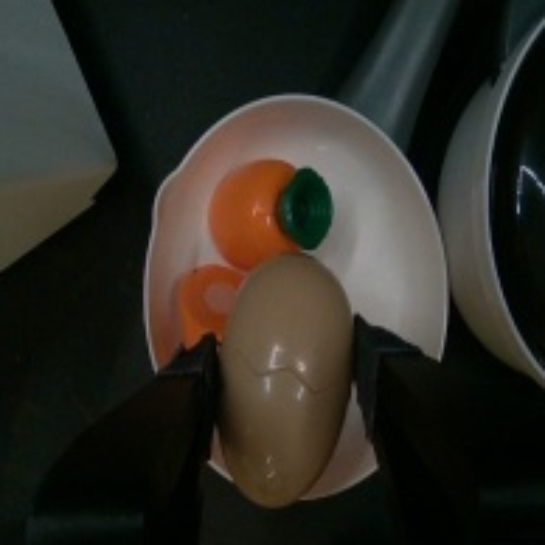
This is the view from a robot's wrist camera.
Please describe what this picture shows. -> A dark gripper holds a brown egg-shaped object with a zigzag seam over a pale dish containing orange objects, one of which has a green top.
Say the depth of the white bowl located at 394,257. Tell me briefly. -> I'd estimate 18.9 cm.
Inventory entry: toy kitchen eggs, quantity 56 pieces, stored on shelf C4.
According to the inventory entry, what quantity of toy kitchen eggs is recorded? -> The recorded quantity is 56 pieces.
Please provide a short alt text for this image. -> A gripper holds a toy-like brown egg above a pale dish of orange pieces.
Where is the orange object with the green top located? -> It is inside the pale dish.
